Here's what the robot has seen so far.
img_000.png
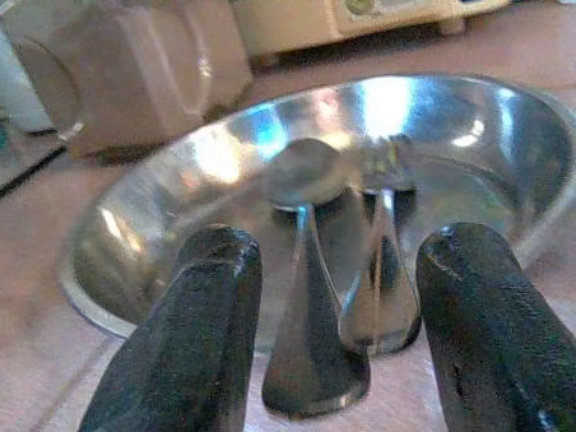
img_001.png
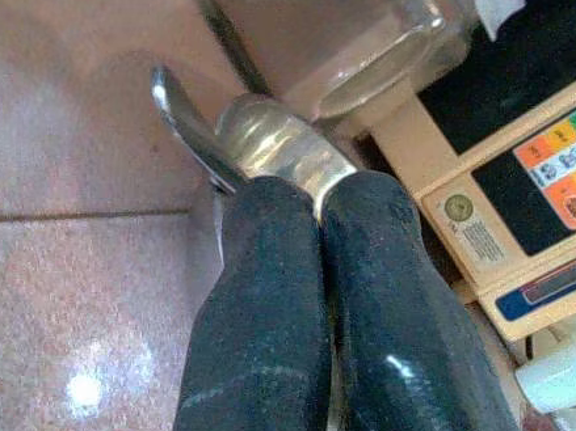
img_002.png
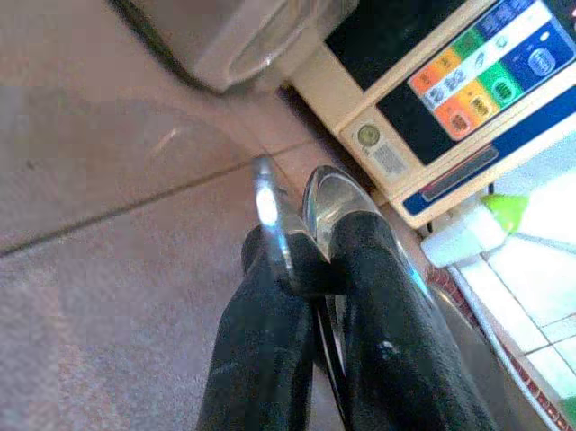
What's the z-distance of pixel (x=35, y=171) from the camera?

It's about 4.7 in away.

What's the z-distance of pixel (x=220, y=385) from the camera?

Close to 2.2 in.

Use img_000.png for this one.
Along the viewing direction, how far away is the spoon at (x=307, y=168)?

About 8.9 in from the camera.

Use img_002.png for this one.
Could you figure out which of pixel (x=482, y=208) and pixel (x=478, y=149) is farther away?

Pixel (x=482, y=208) is farther.

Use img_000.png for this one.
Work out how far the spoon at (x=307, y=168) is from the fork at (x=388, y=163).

It's about 1.4 in.

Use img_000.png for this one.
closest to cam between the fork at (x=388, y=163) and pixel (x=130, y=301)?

It looks like pixel (x=130, y=301) is nearer.

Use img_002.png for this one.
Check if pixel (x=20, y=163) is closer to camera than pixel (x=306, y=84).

Yes.

